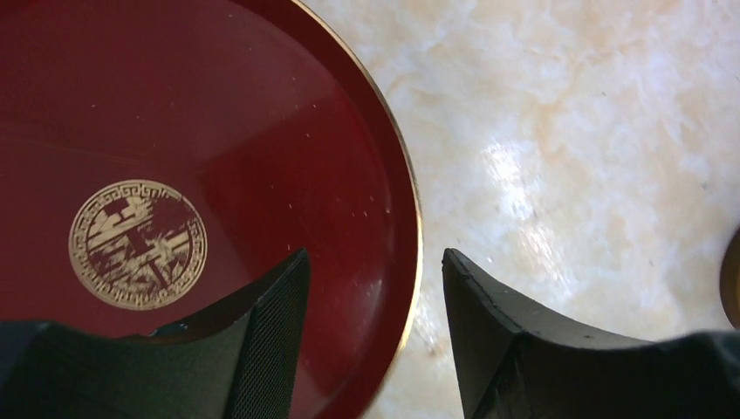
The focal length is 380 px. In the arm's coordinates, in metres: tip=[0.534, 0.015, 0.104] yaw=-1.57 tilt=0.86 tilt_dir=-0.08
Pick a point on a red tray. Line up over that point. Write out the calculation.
Red tray: at (204, 154)
Spot straight below the gripper: (365, 242)
Gap right in the image ≈ -0.088 m
Gap up in the image ≈ 0.048 m
Image right, in the arm's axes = (cos(yaw), sin(yaw)) = (cos(-1.57), sin(-1.57)) = (0.001, -1.000)
Image up, in the arm's axes = (-sin(yaw), cos(yaw)) = (1.000, 0.001)
Move = gap right * image right + gap up * image up = -0.088 * (0.001, -1.000) + 0.048 * (1.000, 0.001) = (0.048, 0.088) m
Target = tip + move = (0.534, 0.015) + (0.048, 0.088) = (0.582, 0.103) m
Distance to move = sqrt(0.048^2 + 0.088^2) = 0.100 m
Lined up before the move (within 0.02 m)? 0.100 >= 0.02, so no
